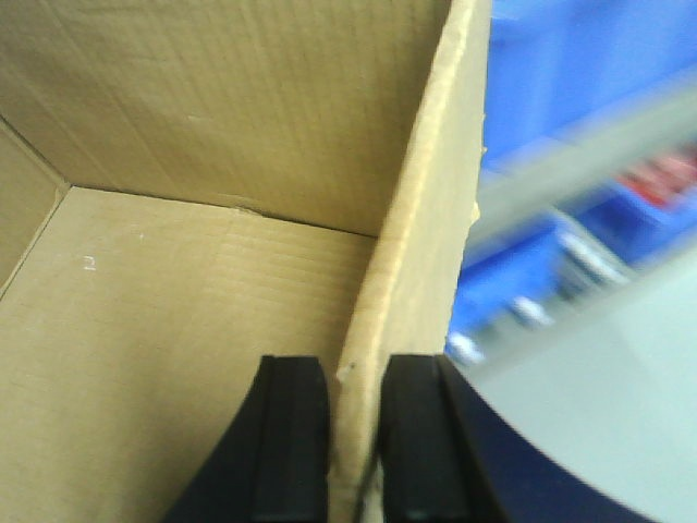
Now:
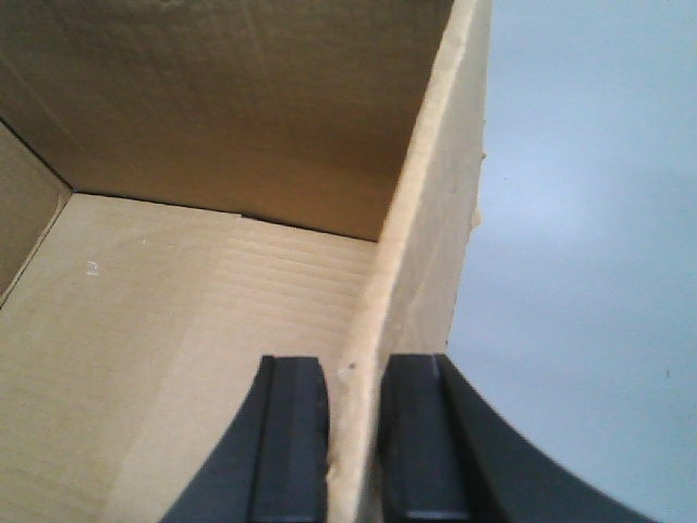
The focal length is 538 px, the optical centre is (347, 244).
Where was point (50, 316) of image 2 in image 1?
[48, 311]
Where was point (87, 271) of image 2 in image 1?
[85, 266]
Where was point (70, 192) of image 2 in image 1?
[67, 186]
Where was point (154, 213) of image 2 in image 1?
[152, 208]
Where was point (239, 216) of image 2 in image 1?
[236, 211]
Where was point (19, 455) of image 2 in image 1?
[16, 451]
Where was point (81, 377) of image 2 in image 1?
[78, 372]
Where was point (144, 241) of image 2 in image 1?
[142, 236]
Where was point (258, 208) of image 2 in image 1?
[257, 204]
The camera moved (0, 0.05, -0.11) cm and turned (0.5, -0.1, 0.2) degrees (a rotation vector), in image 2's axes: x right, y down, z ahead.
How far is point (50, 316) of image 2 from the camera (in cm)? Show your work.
In image 1: (48, 311)
Lens distortion: small
With the camera's turn undone = (48, 311) rotated by (-0.5, 0.1, -0.2) degrees = (49, 317)
Disparity in x = 49 - 50 = -1 px, too small to triangulate
Estimated depth ≈ 34.9 cm
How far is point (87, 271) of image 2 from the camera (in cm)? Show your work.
In image 1: (85, 266)
Lens distortion: small
With the camera's turn undone = (85, 266) rotated by (-0.5, 0.1, -0.2) degrees = (86, 272)
Disparity in x = 86 - 87 = -1 px, too small to triangulate
Estimated depth ≈ 36.3 cm
